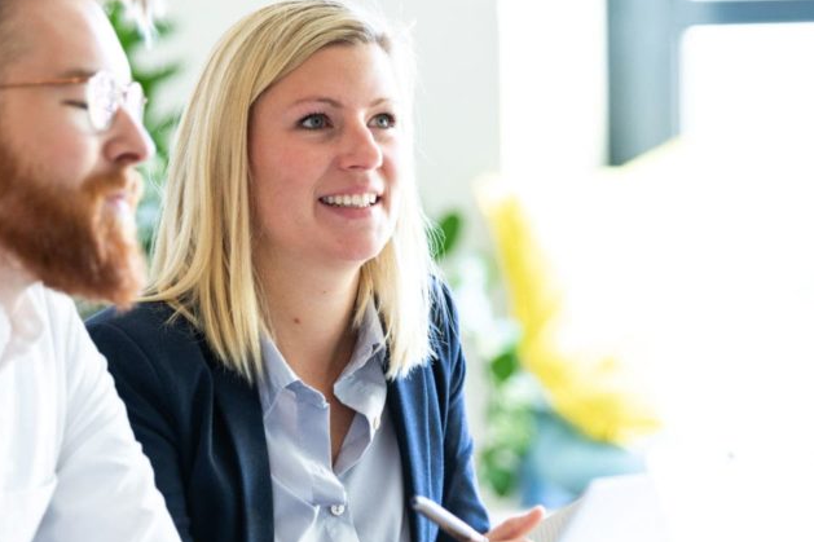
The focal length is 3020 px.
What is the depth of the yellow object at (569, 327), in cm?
361.4
